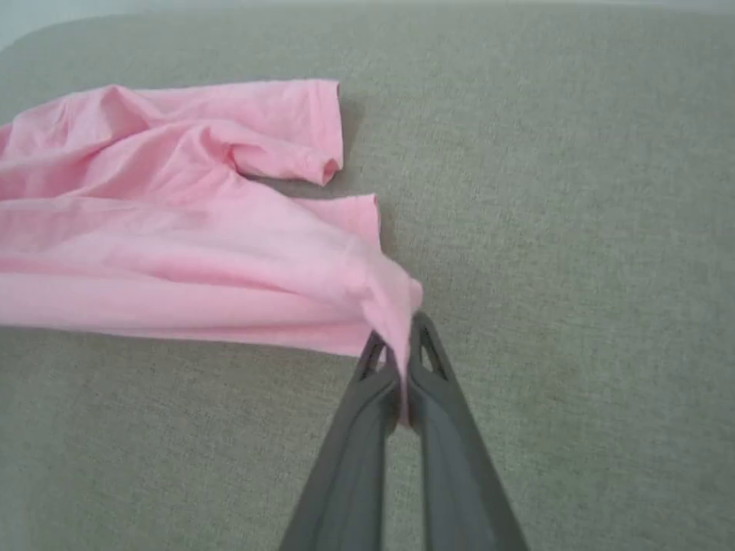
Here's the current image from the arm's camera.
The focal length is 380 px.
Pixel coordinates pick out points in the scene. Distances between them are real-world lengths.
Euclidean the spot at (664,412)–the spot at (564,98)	18.2 cm
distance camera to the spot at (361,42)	29.2 cm
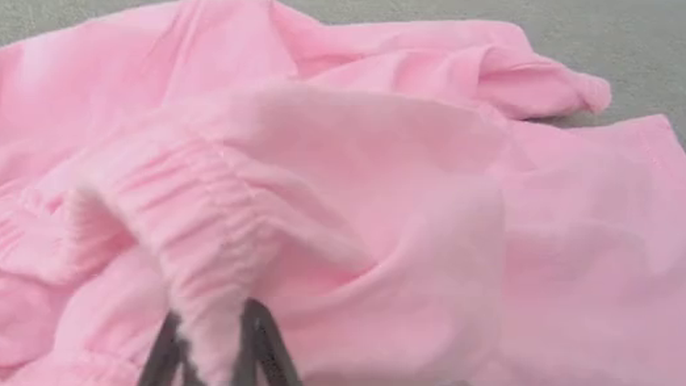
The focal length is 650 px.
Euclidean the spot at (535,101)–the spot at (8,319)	25.0 cm
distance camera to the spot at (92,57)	23.1 cm
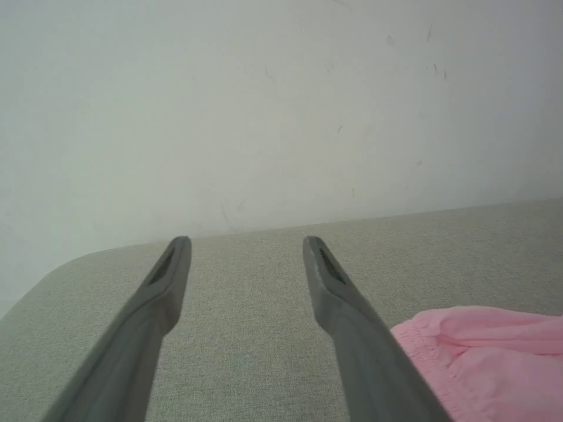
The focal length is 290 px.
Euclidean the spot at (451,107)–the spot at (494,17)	14.7 cm
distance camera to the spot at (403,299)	28.6 cm
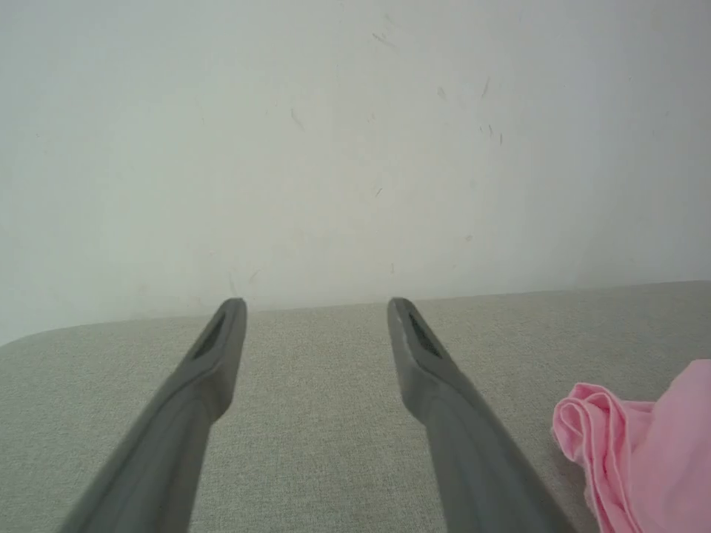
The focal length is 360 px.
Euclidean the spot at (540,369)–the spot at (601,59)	46.2 cm
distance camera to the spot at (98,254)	53.0 cm
